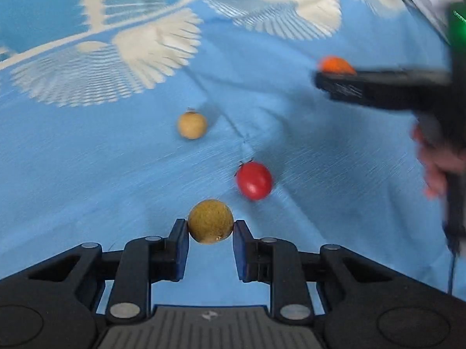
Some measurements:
[request] how far is the blue patterned sheet at <45, 143> from the red tomato at <253, 178> in real life
[reply] 20.3 cm
[request] How wide is the red tomato at <253, 178> where the fingers would close on it?
[reply] 2.9 cm
[request] which of the small yellow-brown fruit at <210, 220> and the blue patterned sheet at <45, 143> does the camera see from farther away
[reply] The blue patterned sheet
